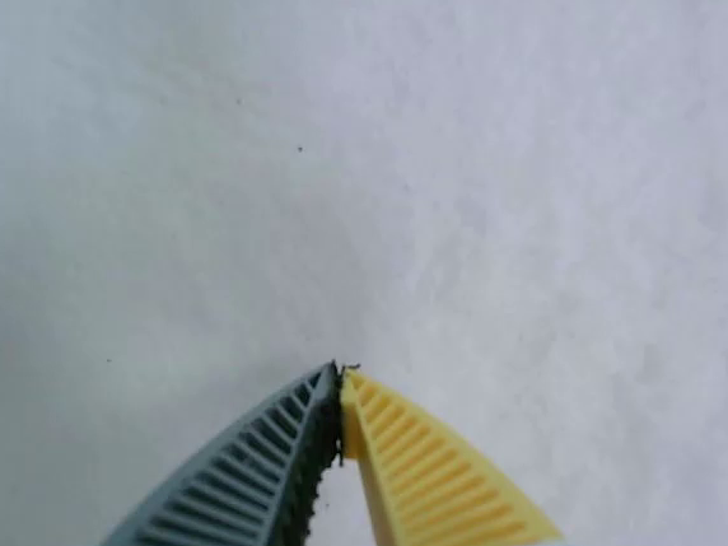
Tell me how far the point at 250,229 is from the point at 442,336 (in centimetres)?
5.6

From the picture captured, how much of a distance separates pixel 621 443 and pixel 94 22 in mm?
170

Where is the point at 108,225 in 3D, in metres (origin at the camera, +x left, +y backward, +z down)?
(0.067, -0.152, -0.012)

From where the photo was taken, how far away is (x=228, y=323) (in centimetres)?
14.9

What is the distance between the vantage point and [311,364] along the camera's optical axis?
0.147 metres

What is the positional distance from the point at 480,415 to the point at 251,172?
0.084m

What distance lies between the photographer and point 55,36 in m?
0.152

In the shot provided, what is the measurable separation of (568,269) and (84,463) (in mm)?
135

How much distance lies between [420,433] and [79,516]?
0.105 m

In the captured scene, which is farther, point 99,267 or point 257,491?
point 99,267

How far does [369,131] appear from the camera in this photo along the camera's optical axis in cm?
14.4

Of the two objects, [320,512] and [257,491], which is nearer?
[257,491]

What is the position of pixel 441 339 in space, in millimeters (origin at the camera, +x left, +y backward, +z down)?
(-19, -143, 17)

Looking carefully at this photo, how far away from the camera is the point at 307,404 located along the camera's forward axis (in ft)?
0.390

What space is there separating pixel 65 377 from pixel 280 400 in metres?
0.074

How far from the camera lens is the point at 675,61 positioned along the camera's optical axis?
13.6 cm

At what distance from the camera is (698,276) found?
0.137 metres

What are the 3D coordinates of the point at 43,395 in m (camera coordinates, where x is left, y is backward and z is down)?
(0.085, -0.155, 0.033)

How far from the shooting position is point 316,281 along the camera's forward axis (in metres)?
0.146

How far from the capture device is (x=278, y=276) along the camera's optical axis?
147 mm

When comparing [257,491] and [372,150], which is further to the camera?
[372,150]
